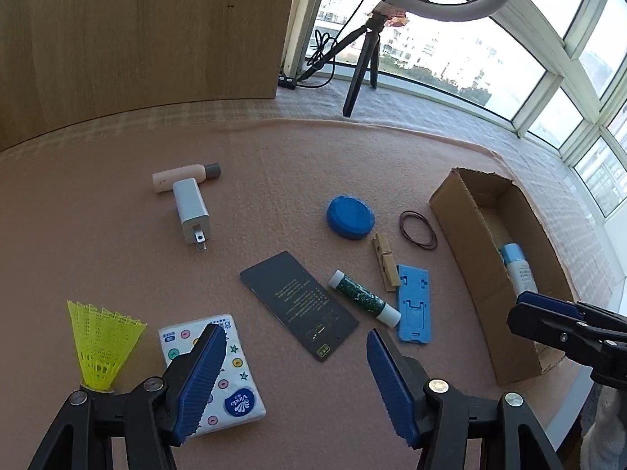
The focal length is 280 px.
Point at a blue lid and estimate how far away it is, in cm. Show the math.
Position in the image: (351, 218)
Endpoints: (329, 207), (372, 228)
Size in the image = √((372 - 329)² + (228 - 207)²) = 48 px
Physical size ≈ 4.8 cm
Depth = focal length · physical size / size in the image = 280 · 4.8 / 48 = 28.0 cm
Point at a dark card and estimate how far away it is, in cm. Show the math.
Position in the image: (321, 324)
Endpoints: (259, 262), (340, 343)
Size in the image = √((340 - 259)² + (343 - 262)²) = 115 px
Physical size ≈ 9.6 cm
Depth = focal length · physical size / size in the image = 280 · 9.6 / 115 = 23.4 cm
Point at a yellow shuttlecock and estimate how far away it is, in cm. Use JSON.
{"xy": [106, 338], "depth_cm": 14.2}
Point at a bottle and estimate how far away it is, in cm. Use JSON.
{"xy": [513, 257], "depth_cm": 28.7}
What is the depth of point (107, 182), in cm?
24.5
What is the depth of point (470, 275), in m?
0.27
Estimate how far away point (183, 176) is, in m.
0.25
